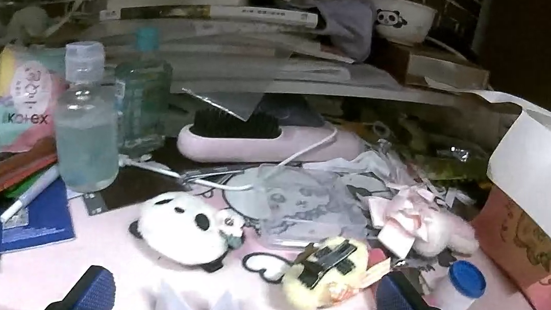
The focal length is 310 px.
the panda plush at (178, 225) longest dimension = 2.3 in
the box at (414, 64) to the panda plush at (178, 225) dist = 13.5 in
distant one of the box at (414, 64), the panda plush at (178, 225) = the box
